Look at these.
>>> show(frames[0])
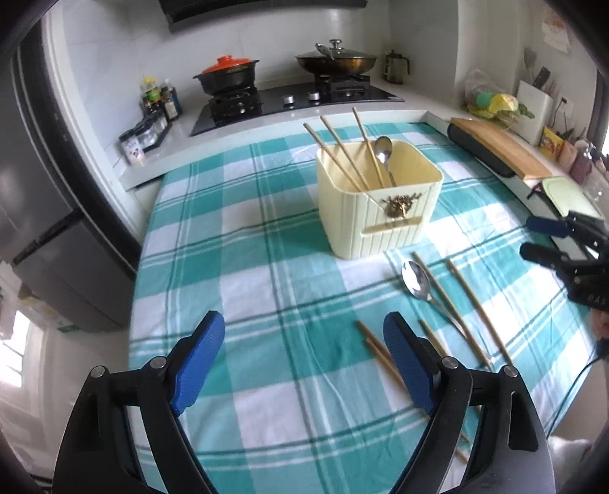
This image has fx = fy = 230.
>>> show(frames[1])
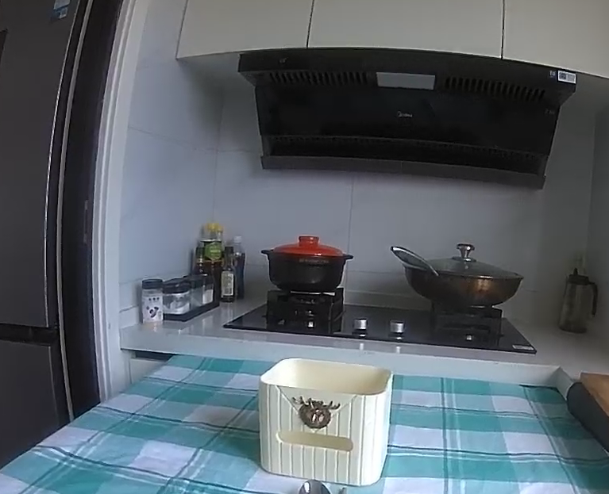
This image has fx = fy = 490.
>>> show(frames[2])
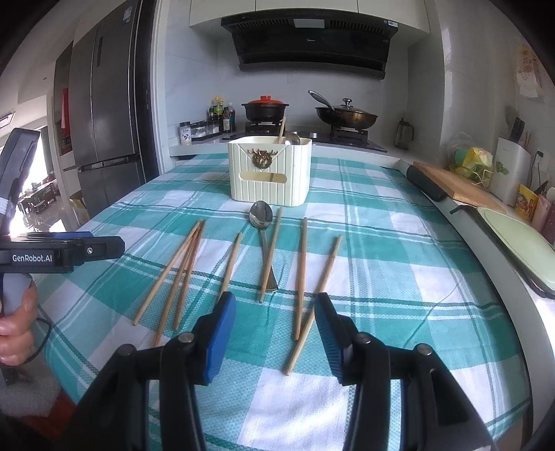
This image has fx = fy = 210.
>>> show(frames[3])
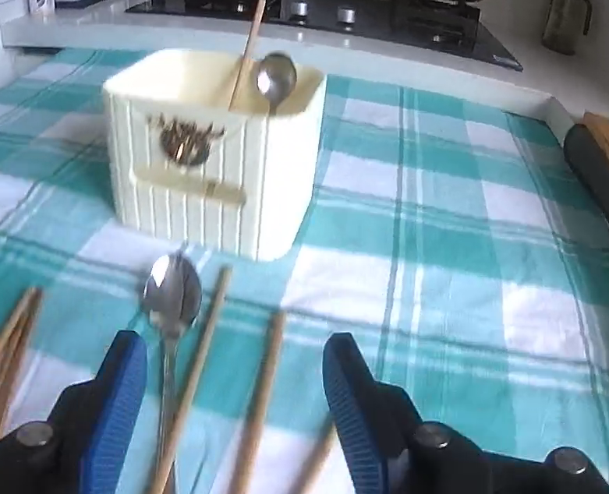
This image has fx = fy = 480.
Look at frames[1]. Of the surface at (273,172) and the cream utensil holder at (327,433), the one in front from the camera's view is the cream utensil holder at (327,433).
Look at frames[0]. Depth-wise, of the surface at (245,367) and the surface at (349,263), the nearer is the surface at (245,367).
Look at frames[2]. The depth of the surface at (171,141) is 888 millimeters.
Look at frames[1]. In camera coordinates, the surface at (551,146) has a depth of 1314 millimeters.
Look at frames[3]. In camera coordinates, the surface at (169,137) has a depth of 331 millimeters.
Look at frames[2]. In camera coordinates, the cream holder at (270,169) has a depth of 394 millimeters.
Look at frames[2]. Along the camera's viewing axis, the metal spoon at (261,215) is 365 millimeters out.
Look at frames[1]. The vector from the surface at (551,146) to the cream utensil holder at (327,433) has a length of 1161 millimeters.
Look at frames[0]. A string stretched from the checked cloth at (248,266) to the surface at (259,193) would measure 186 millimeters.
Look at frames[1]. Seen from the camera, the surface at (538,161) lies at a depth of 1368 millimeters.
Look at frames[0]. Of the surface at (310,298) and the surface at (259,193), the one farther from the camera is the surface at (259,193).
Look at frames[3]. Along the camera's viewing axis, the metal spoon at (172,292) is 327 millimeters out.
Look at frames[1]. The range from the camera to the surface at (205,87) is 1538 millimeters.
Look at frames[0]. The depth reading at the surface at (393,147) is 343 millimeters.
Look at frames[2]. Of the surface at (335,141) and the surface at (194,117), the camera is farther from the surface at (194,117).
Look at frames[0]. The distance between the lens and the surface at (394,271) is 333 millimeters.
